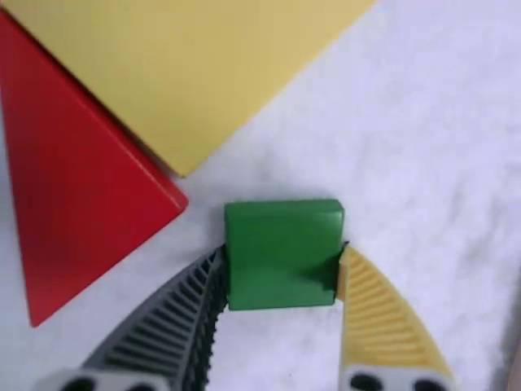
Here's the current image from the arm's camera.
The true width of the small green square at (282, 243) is 3.4cm.
